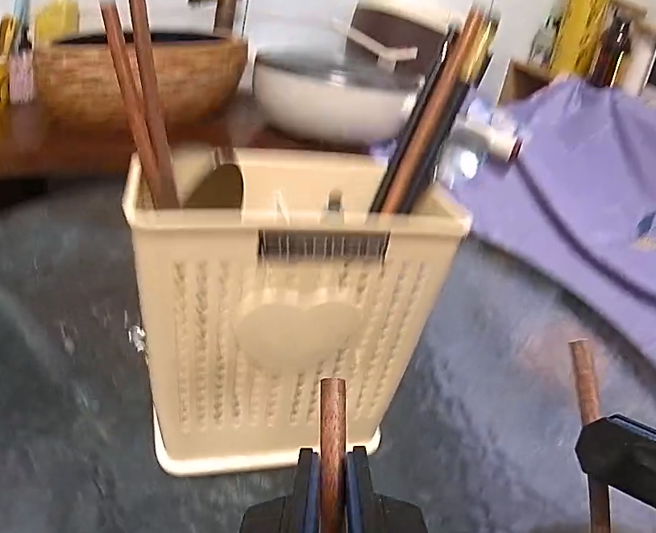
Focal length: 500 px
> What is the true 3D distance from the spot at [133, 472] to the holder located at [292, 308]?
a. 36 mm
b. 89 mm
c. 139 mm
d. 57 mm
c
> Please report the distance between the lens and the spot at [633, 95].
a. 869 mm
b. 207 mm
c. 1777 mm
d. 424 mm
a
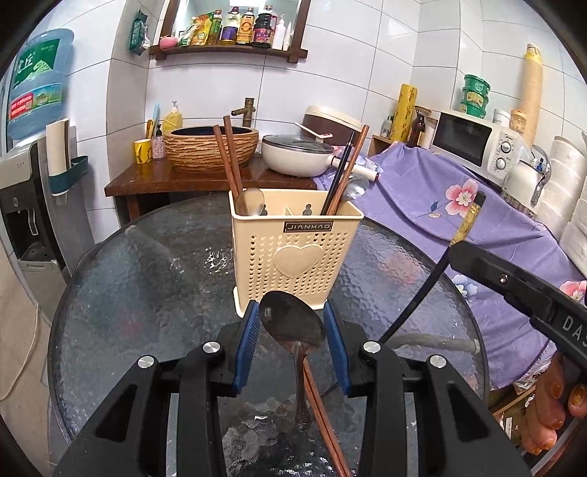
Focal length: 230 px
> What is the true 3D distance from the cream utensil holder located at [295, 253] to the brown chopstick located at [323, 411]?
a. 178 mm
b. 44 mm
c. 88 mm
a
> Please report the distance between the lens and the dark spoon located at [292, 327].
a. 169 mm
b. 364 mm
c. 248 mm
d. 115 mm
d
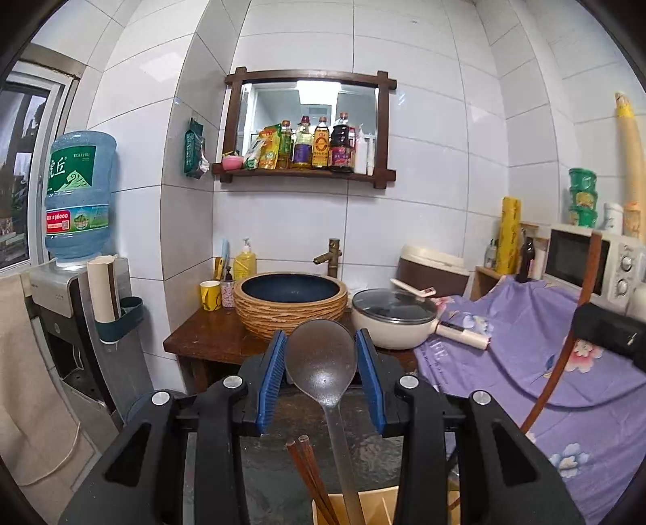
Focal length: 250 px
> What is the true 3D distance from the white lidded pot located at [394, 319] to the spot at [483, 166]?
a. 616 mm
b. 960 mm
b
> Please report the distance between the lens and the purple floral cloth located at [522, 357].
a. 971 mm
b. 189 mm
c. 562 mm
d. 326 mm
c
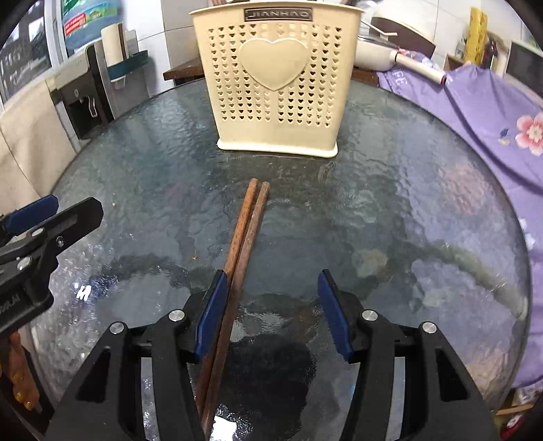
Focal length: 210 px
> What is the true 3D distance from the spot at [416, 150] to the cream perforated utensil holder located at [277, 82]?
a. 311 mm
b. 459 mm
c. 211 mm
c
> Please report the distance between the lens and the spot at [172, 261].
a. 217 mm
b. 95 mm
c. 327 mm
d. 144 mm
d
